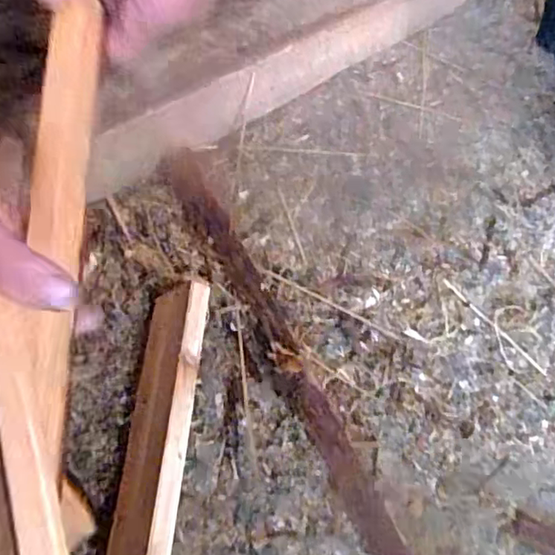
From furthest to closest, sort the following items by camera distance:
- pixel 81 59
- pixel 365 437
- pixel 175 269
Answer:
pixel 175 269 → pixel 365 437 → pixel 81 59

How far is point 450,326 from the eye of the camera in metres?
0.472

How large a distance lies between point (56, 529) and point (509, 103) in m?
0.534

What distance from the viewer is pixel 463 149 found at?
546mm

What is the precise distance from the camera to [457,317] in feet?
1.558

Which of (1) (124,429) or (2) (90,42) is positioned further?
(1) (124,429)

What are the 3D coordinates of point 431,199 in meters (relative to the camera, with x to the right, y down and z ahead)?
(0.143, -0.070, 0.525)

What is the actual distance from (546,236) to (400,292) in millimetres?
148

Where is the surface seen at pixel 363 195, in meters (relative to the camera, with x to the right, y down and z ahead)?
(0.082, -0.074, 0.531)

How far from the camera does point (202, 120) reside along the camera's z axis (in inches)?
20.77

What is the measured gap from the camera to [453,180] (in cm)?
53.1

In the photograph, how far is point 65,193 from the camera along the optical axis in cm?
31.2

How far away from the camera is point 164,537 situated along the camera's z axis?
14.56 inches

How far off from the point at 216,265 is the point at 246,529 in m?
0.209

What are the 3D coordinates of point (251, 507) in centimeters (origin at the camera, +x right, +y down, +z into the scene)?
(-1.7, 16.8, 41.9)

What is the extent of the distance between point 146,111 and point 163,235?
0.101 meters

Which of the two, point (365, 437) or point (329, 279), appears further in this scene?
point (329, 279)

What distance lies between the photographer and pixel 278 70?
532 millimetres

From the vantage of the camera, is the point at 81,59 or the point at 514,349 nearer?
the point at 81,59

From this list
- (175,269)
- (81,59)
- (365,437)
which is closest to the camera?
(81,59)

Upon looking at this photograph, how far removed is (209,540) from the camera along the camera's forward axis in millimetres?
411

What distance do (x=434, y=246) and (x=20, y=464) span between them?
37.0 centimetres

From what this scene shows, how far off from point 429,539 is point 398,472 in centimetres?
5.1
